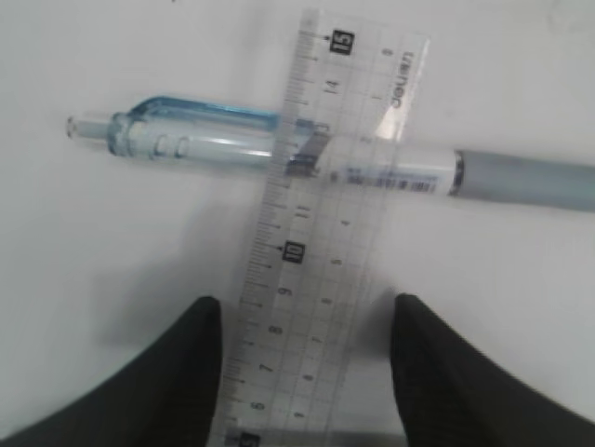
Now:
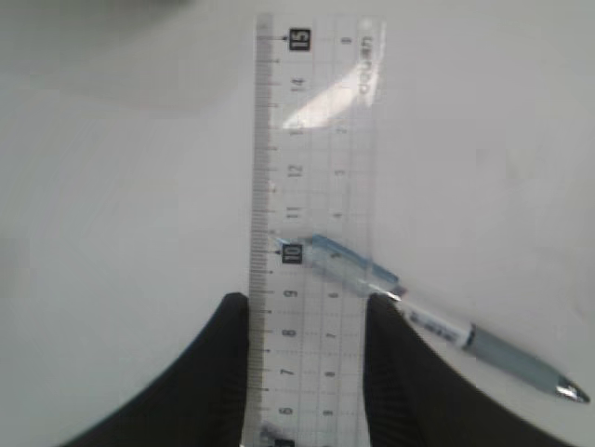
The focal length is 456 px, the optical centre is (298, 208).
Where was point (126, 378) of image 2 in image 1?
out of view
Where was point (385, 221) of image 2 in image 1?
[260, 31]
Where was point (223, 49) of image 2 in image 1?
out of view
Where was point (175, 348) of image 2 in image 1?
[12, 363]
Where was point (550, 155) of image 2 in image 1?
out of view
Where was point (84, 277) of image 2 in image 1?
out of view
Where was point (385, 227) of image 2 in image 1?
[264, 43]
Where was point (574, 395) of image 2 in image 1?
out of view
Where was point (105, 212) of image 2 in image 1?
out of view
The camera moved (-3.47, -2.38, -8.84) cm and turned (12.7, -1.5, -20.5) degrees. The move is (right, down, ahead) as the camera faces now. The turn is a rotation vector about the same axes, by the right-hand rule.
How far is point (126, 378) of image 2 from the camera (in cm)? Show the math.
Match in image 1: out of view, so can't triangulate
Depth by eye ~ 20.8 cm
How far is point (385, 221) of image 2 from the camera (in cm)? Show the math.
Match in image 1: (260, 31)
Lens distortion: small
Corrected for the turn = (260, 31) rotated by (-12.7, 1.5, 20.5) degrees = (317, 138)
Disparity in y = 138 - 221 = -83 px
Pixels from centre = 138 - 208 = -70 px
Depth = (focal length * move down - pixels from centre * move ahead) / disparity = (456 * (-2.38) - (-70) * (-8.84)) / (-83) = (-1085.28 - 618.8) / (-83) = -1704.08 / (-83) = 20.5 cm
